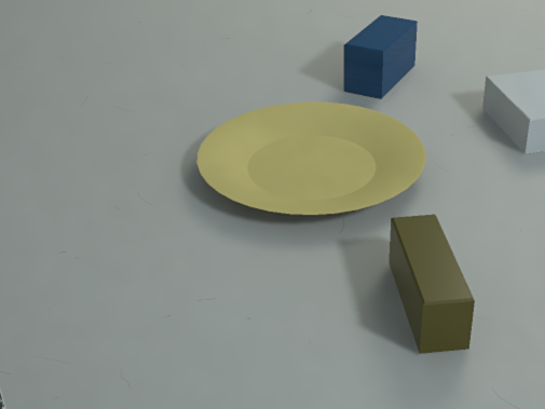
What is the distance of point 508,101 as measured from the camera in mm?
768

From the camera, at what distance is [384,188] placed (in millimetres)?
686

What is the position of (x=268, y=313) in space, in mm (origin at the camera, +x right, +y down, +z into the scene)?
(-3, 75, 580)

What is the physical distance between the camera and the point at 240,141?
0.766 m

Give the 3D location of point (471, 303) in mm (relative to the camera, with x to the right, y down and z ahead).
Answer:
(123, 62, 519)

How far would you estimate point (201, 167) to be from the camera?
71.5 centimetres

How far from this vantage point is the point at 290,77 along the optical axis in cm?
90.7

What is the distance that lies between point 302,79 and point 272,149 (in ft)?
0.535

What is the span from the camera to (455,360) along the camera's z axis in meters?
0.533

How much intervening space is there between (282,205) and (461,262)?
147 millimetres

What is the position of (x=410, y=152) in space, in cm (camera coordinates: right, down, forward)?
(12.0, -4.5, 73.0)

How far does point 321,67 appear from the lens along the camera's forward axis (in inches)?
36.47

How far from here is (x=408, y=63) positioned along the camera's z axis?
0.899 meters

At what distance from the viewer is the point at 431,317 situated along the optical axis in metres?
0.522
